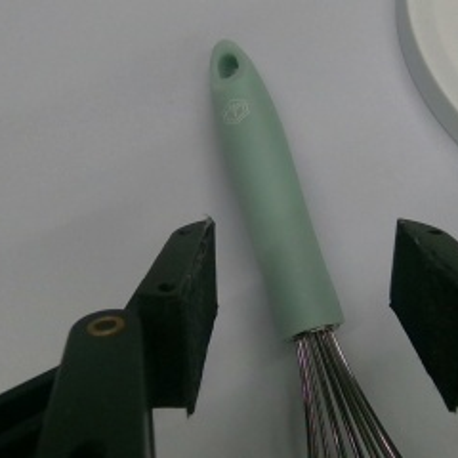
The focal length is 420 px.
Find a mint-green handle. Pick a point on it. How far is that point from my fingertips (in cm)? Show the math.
Where the fingertips would meet: at (296, 256), depth ≈ 11.4 cm
Mint-green handle: at (250, 130), depth ≈ 15.2 cm
Ahead = object depth - fingertip depth = 15.2 - 11.4 = 3.8 cm
Right of the fingertips ≈ -1.4 cm
Down from the fingertips ≈ -4.4 cm
Distance = √(ahead² + right² + down²) = √(3.8² + (-1.4)² + (-4.4)²) = 6.0 cm
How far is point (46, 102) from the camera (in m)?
0.182
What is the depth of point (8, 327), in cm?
15.3
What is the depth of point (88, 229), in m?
0.164
